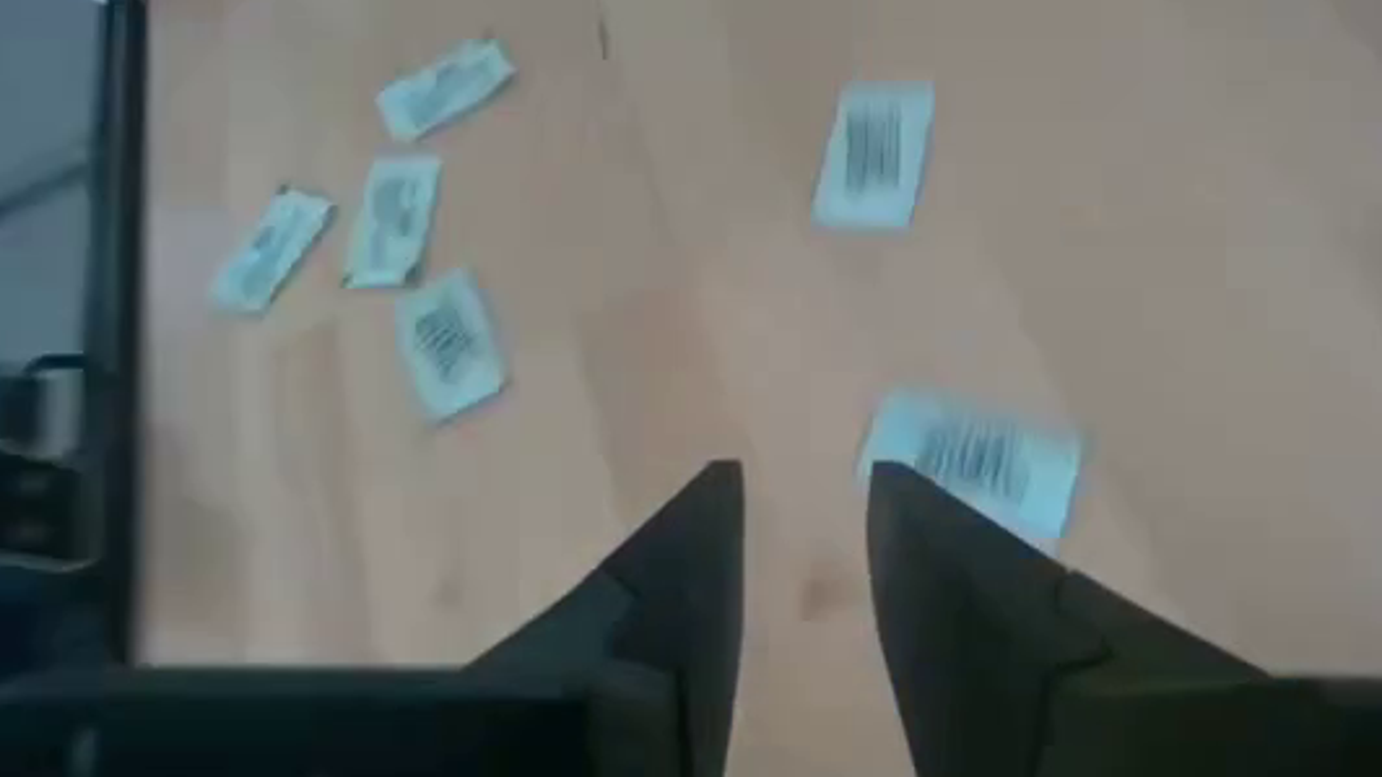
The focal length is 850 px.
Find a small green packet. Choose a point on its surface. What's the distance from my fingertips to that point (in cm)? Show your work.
Where the fingertips would meet: at (809, 525), depth ≈ 10.9 cm
Small green packet: at (448, 333), depth ≈ 31.4 cm
Forward = object depth - fingertip depth = 31.4 - 10.9 = 20.5 cm
Right of the fingertips ≈ -11.5 cm
Down from the fingertips ≈ -3.6 cm
Straight-line distance = √(forward² + right² + down²) = √(20.5² + (-11.5)² + (-3.6)²) = 23.8 cm
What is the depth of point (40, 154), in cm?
42.3
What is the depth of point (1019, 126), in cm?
29.6
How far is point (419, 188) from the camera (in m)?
0.35
